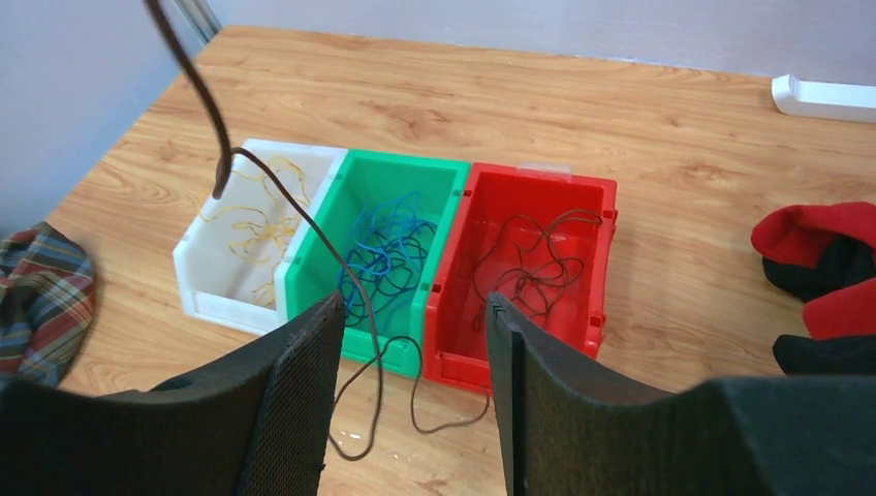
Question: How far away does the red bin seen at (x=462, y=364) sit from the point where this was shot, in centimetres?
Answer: Around 33.2 cm

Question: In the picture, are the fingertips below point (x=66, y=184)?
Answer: Yes

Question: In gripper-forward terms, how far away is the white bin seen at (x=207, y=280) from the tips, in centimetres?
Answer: Around 16.5 cm

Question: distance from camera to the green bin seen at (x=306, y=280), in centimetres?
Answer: Around 36.9 cm

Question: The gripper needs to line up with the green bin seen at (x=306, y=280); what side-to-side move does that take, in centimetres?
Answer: Left 10.1 cm

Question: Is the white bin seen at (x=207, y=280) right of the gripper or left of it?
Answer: Left

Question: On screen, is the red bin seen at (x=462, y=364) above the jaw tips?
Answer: No

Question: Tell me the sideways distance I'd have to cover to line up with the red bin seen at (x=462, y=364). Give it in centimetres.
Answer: Right 2.7 cm

